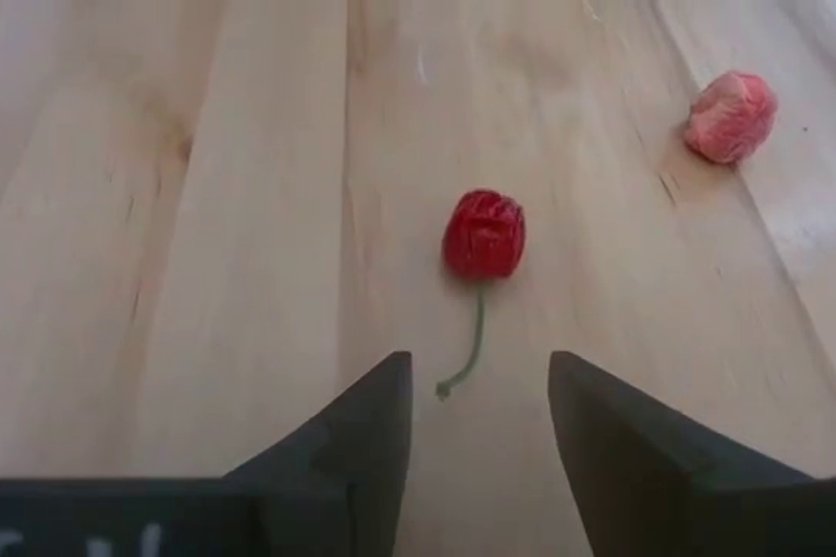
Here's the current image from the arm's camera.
To line the gripper up with the pink berry, it needs to move 0.086 metres right.
Ignoring sideways offset, the pink berry is ahead of the fingertips along the approach axis by 0.079 metres.
The gripper's vertical error to the pink berry, expressed in its own frame, is 0.049 metres up.
